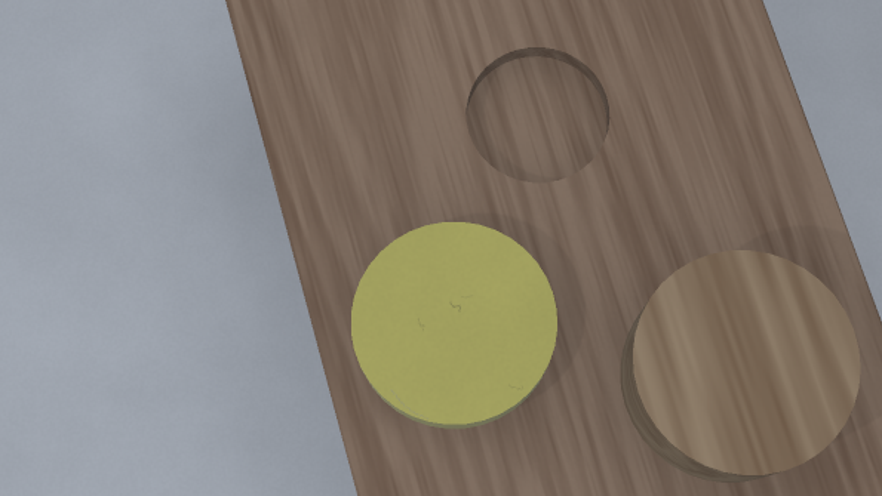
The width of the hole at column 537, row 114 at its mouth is 0.027 m.
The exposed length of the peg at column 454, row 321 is 0.007 m.
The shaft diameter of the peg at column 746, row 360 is 0.037 m.
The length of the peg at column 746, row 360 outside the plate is 0.017 m.
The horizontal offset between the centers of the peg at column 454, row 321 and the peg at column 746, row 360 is 0.049 m.
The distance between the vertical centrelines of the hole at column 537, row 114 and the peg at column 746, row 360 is 0.059 m.
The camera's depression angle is 76°.
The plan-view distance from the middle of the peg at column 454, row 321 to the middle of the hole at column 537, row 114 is 0.043 m.
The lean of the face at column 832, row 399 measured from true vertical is 90°.
